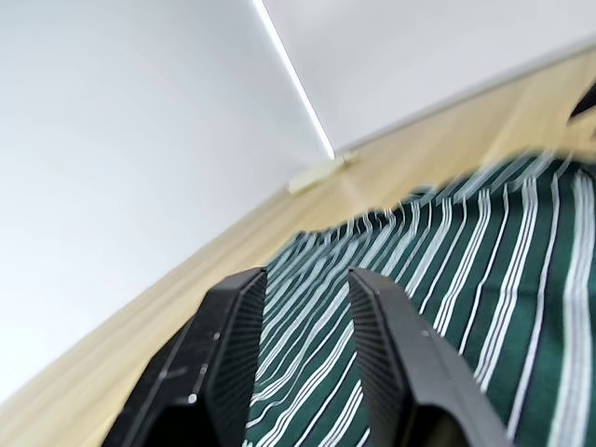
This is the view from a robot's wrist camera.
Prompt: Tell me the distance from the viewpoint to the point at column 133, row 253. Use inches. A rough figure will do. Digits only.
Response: 25

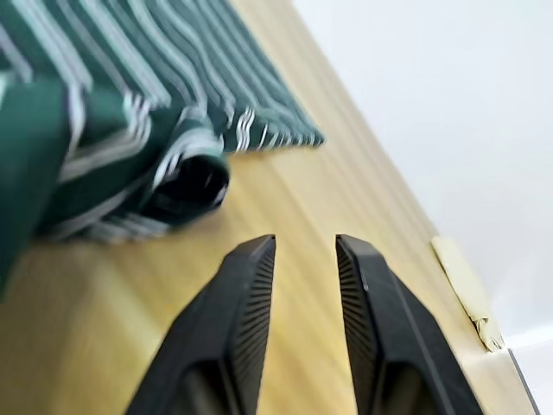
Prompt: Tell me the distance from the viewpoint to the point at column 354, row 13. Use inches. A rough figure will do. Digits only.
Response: 20

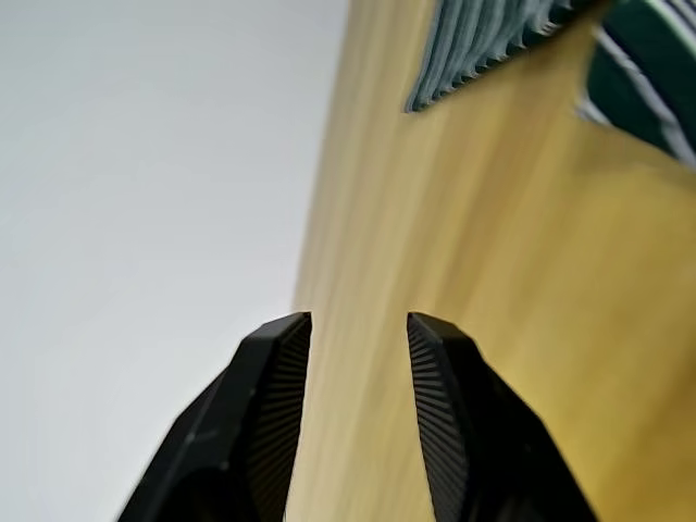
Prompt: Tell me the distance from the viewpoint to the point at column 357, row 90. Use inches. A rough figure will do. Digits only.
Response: 19

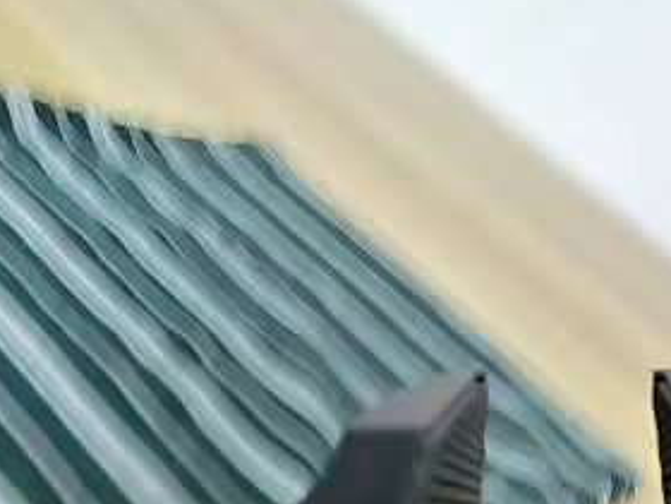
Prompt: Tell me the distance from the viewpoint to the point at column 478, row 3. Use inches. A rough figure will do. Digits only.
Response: 27

